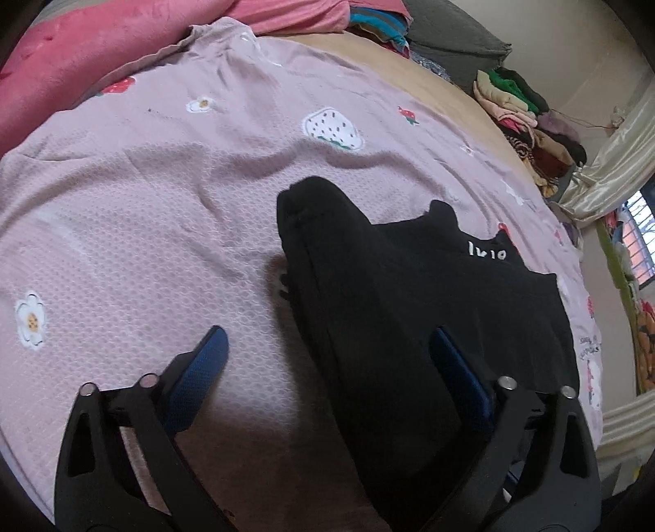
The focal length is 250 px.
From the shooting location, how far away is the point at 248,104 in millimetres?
214

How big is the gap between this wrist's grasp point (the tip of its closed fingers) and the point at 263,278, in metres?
0.04

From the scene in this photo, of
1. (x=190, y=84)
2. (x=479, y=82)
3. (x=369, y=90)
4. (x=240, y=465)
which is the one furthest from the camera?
(x=479, y=82)

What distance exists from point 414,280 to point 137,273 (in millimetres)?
168

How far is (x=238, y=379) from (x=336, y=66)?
1.638 feet

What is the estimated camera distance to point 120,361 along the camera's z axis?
8.6 centimetres

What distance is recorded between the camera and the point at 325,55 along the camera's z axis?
37.1 centimetres

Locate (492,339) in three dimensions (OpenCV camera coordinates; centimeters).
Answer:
(14.1, 6.7, 17.3)

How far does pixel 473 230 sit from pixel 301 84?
26.3cm

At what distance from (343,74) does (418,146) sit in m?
0.20

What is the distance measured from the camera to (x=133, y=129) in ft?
0.50

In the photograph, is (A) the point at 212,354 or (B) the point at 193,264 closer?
(A) the point at 212,354

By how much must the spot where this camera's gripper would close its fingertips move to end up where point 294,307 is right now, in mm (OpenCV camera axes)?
(-18, -10, 5)

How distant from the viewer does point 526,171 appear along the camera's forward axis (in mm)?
793

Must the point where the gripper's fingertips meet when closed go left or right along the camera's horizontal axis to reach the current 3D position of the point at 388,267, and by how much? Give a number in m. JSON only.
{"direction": "right", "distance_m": 0.038}

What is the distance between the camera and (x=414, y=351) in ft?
0.33

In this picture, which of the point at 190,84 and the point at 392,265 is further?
the point at 190,84

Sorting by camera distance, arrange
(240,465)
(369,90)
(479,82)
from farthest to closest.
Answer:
(479,82) > (369,90) > (240,465)

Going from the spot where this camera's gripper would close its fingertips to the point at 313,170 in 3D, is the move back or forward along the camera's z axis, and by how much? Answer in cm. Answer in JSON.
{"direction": "forward", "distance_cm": 5.3}

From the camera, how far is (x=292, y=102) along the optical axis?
0.21m

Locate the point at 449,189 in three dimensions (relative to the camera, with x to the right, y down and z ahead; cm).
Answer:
(14.6, -8.5, 26.7)

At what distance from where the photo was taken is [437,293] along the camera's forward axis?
0.545 feet

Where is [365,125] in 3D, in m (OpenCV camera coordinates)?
(0.042, -0.149, 0.248)

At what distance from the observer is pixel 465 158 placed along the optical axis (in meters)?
0.38

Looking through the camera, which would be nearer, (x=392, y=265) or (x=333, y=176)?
(x=392, y=265)

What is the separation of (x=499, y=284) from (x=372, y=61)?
78.7 cm

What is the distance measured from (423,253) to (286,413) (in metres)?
0.14
